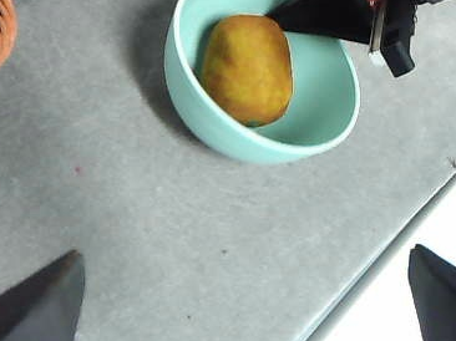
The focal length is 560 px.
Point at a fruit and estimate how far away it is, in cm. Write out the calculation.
Location: (248, 69)
Edge pixels: (201, 70), (292, 70)
Apparent span = 292 − 201 = 91 px
True span ≈ 5.3 cm
Depth = focal length × true span / apparent span = 560 × 5.3 / 91 = 32.6 cm
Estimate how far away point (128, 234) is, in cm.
29.8
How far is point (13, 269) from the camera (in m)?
0.267
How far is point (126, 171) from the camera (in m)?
0.310
